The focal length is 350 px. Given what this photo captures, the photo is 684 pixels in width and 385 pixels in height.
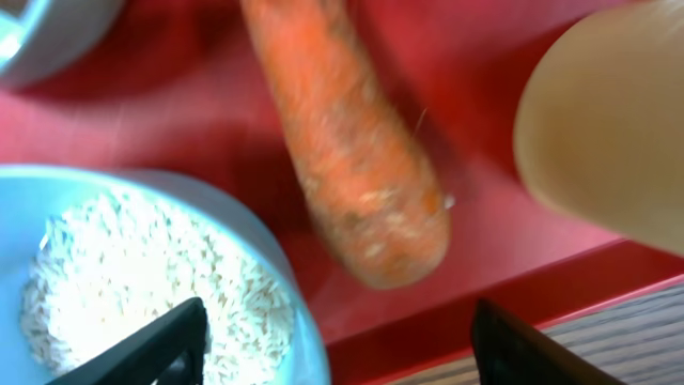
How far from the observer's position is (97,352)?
0.390 ft

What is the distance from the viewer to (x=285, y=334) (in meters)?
0.124

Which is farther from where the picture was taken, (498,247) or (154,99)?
(498,247)

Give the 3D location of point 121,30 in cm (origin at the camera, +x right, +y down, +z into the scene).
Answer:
(-6.6, -4.9, 10.2)

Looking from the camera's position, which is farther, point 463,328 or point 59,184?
point 463,328

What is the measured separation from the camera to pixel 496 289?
5.52 inches

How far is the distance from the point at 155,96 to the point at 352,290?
9.7 centimetres

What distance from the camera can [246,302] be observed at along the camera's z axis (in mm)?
117

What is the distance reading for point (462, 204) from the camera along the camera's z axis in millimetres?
129

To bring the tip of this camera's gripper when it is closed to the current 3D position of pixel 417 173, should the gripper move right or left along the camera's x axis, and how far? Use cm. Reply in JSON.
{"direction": "right", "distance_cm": 2.0}

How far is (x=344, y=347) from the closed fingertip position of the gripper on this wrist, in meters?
0.054

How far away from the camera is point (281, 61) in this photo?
0.275 ft

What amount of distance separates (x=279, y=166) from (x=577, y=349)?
0.159 m

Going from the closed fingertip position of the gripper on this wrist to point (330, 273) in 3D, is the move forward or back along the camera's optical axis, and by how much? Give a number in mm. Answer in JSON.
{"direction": "forward", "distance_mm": 38}

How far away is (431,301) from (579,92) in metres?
0.090

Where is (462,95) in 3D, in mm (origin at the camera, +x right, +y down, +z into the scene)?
(40, -33, 116)

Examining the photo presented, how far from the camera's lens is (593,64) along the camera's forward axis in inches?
3.69

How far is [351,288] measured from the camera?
136 millimetres

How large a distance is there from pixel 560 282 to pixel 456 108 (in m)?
0.082

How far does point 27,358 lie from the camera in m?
0.124

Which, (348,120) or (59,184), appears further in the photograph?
(59,184)

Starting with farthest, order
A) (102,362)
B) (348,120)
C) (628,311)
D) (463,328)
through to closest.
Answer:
(628,311)
(463,328)
(348,120)
(102,362)

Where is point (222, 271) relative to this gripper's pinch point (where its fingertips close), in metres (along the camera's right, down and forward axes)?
(-0.039, -0.008, 0.021)

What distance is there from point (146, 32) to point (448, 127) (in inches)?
3.93

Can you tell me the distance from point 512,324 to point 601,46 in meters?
0.080

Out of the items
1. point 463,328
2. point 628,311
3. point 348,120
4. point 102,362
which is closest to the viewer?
point 102,362

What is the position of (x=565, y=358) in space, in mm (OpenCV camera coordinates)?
(41, 30, 63)
